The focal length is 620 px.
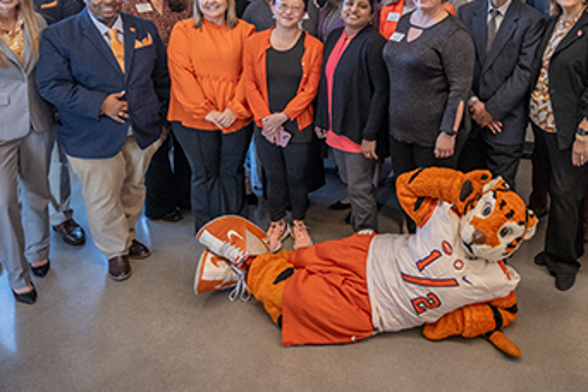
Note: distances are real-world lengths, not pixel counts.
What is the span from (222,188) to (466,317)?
5.48ft

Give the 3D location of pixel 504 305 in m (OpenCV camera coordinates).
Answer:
(0.97, 0.50, 2.83)

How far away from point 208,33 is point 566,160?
2032 mm

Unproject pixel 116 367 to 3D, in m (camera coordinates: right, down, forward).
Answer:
(-0.77, 0.74, 2.95)

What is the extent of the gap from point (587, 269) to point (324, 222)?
1.66 meters

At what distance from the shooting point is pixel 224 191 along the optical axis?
381 cm

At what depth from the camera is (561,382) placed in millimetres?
2606

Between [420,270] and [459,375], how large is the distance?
1.54 ft

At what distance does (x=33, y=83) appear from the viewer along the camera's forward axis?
3.28m

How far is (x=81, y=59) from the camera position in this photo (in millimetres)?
3242

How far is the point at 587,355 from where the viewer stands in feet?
9.03

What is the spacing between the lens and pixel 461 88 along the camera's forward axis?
119 inches

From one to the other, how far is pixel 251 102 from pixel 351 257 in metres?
1.08

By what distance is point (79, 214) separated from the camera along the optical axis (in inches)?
178

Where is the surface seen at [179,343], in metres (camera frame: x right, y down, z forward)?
(-0.52, 0.68, 3.09)

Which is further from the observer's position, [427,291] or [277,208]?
[277,208]

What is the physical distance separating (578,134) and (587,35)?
49 centimetres

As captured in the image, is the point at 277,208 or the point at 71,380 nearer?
the point at 71,380

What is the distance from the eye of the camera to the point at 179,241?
4080 millimetres

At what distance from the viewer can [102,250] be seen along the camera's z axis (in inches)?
144

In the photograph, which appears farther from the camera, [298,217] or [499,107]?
[298,217]
